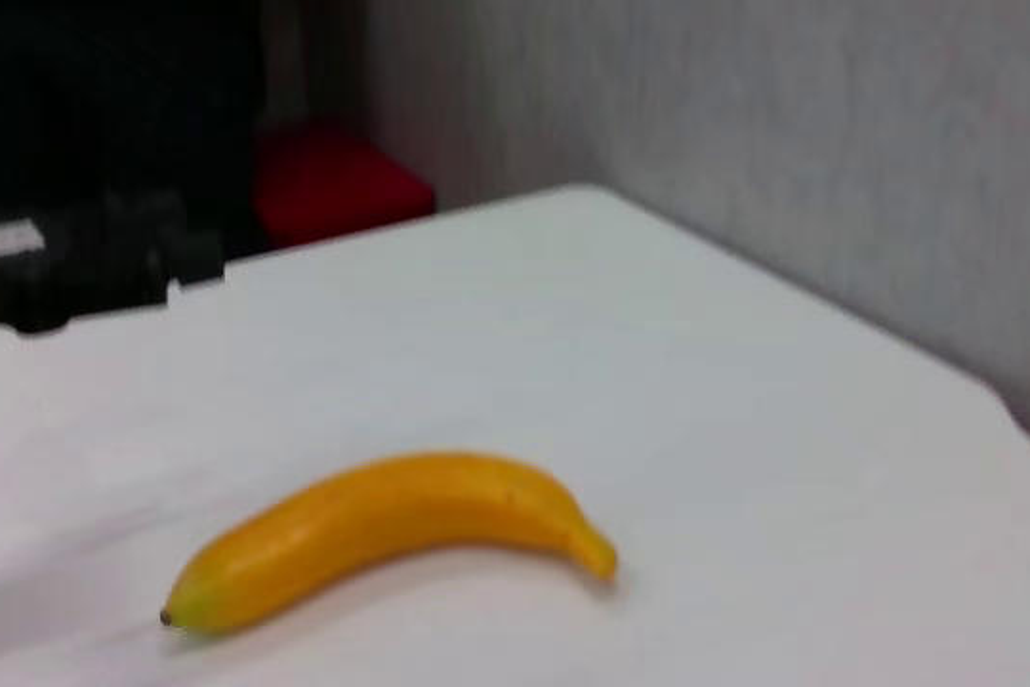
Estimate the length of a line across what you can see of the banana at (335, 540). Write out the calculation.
Physical span: about 16.5 cm
Edge pixels: (193, 560), (579, 508)
Span in pixels = sqrt((579 - 193)^2 + (560 - 508)^2) = 389 px
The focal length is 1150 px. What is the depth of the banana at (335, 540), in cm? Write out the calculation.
Depth = focal length * physical span / span in pixels = 1150 * 16.5 / 389 = 48.8 cm
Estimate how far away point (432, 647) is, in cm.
46.7
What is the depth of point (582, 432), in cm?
60.7
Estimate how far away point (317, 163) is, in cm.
136.6
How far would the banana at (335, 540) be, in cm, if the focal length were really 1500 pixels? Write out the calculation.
Depth = focal length * physical span / span in pixels = 1500 * 16.5 / 389 = 63.6 cm
